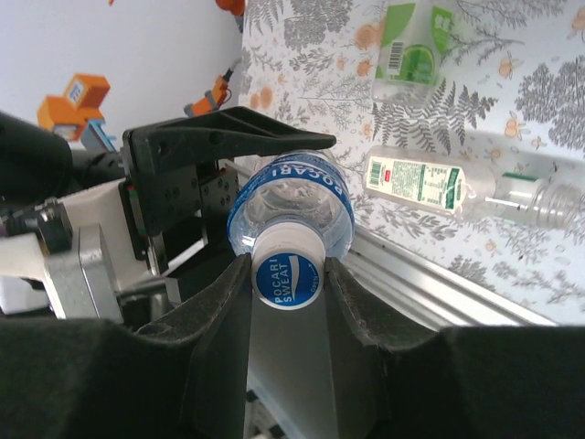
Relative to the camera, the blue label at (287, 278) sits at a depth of 13.6 cm.
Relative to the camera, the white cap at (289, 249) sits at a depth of 13.2 cm.
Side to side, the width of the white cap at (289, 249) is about 2.7 cm.
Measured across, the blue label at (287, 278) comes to 2.4 cm.
